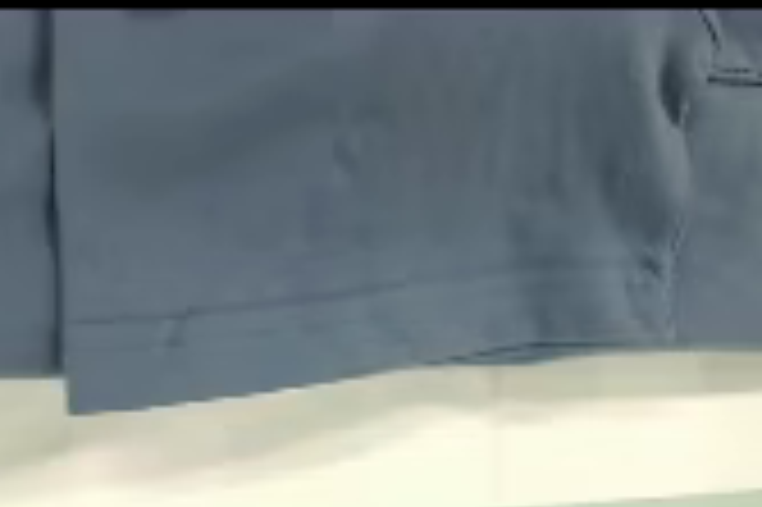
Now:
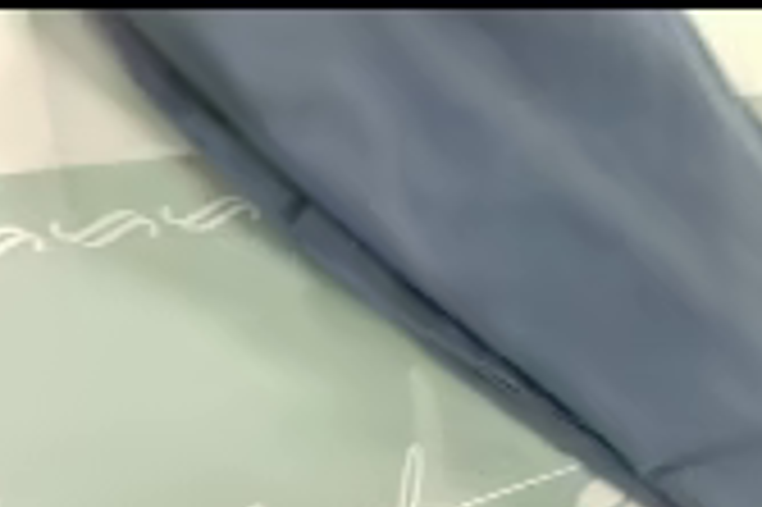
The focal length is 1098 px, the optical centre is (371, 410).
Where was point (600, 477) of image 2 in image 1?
out of view
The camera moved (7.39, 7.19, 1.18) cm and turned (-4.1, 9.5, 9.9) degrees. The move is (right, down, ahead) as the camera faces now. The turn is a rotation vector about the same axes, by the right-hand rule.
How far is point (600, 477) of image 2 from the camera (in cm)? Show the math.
Same point in image 1: out of view, so can't triangulate
Estimated depth ~ 41.7 cm
